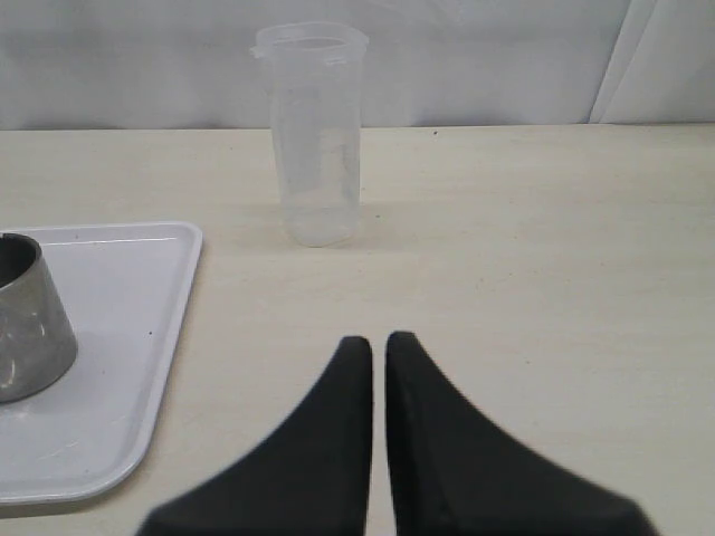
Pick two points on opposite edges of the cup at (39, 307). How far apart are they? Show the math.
Actual size ≈ 9.4 cm
Edge pixels: (39, 246), (39, 390)
Size in pixels = 390 − 246 = 144 px
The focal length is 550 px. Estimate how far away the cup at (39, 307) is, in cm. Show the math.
Distance from the camera = focal length × actual size / size in pixels = 550 × 9.4 / 144 = 35.9 cm
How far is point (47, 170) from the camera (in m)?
0.621
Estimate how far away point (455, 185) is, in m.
0.595
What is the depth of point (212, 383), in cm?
36.7
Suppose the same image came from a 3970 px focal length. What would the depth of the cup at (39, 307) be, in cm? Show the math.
Distance from the camera = focal length × actual size / size in pixels = 3970 × 9.4 / 144 = 259.2 cm
